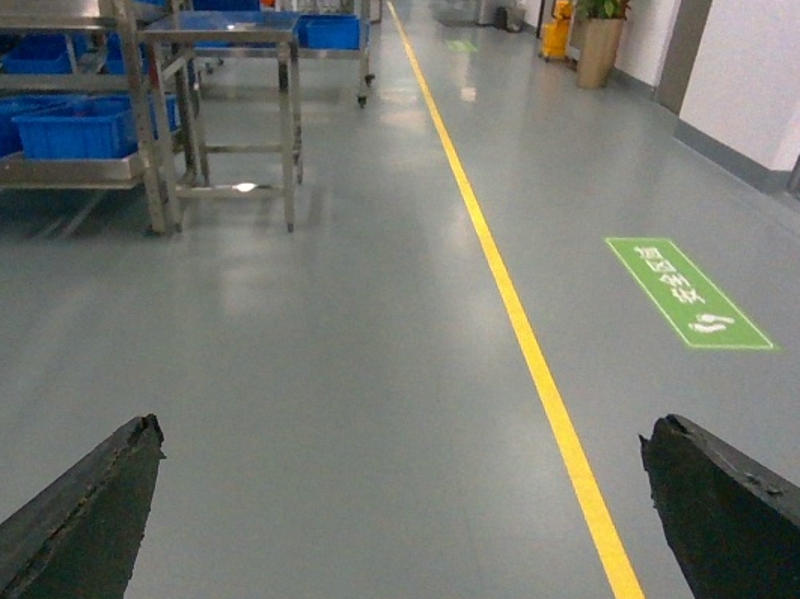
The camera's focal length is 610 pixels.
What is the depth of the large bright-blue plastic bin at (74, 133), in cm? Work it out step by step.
Real span ≈ 38.5 cm
Edge pixels: (23, 142), (133, 123)
Span in pixels = √((133 - 23)² + (142 - 123)²) = 112 px
Distance = focal length × real span / span in pixels = 610 × 38.5 / 112 = 209.7 cm
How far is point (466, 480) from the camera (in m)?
1.378
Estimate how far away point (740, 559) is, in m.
0.080
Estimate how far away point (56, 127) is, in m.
2.123
